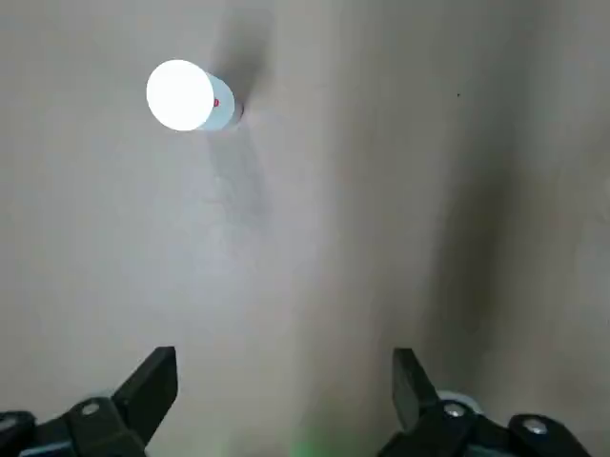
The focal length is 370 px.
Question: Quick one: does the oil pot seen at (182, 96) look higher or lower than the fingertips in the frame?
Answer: In the frame, the oil pot seen at (182, 96) appears higher than the fingertips.

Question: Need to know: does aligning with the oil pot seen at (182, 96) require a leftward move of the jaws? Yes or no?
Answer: yes

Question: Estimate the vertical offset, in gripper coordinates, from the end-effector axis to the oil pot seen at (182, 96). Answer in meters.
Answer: Move the gripper 0.149 m up.

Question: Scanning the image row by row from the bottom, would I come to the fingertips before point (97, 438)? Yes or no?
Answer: No.

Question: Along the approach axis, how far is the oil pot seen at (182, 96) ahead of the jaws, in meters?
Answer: Still 0.185 m.

